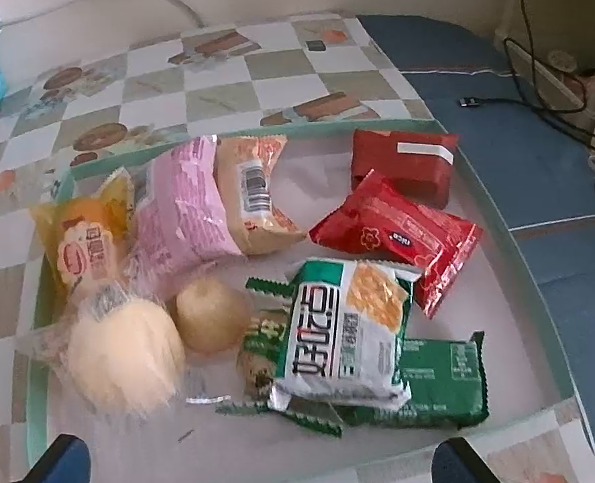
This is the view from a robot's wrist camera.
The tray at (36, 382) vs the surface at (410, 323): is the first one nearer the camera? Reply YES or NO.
YES
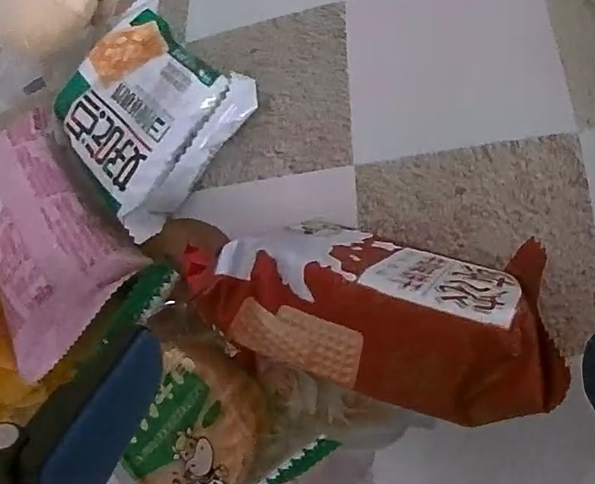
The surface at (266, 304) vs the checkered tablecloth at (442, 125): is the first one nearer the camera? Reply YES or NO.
YES
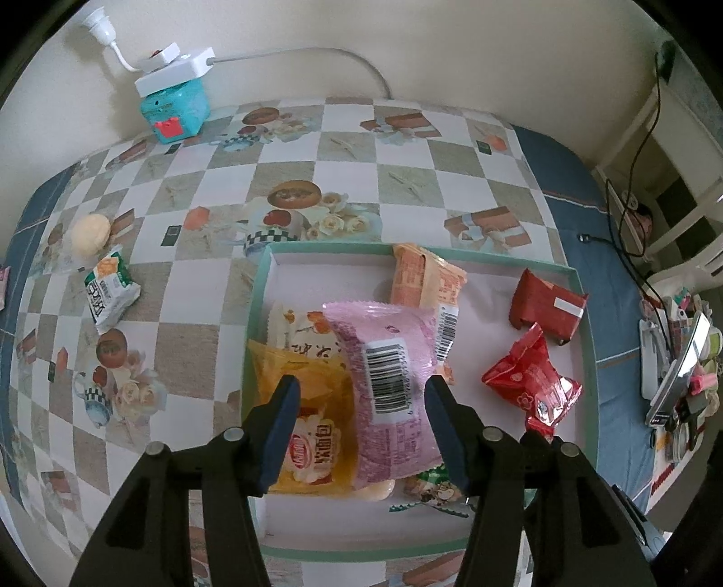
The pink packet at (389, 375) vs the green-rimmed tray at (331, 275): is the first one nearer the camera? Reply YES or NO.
YES
